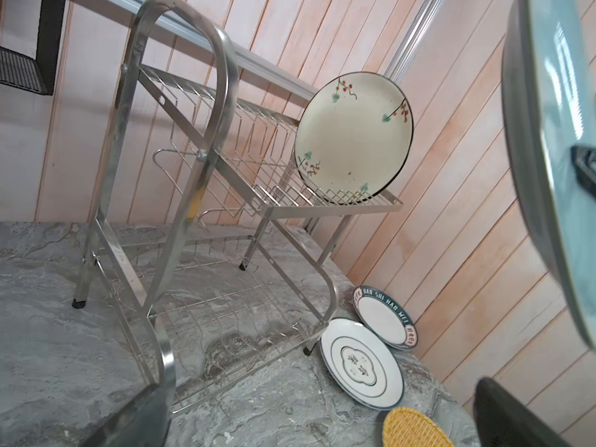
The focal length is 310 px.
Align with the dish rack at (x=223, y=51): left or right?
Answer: left
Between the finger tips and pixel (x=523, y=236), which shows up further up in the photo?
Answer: pixel (x=523, y=236)
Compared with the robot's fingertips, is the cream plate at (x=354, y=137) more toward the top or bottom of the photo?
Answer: top
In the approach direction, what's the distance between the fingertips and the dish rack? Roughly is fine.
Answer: about 203 mm
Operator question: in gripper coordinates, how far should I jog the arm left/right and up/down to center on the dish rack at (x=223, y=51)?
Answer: 69 mm to the left; 90 mm up
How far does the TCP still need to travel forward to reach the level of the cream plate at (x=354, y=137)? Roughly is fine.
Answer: about 439 mm
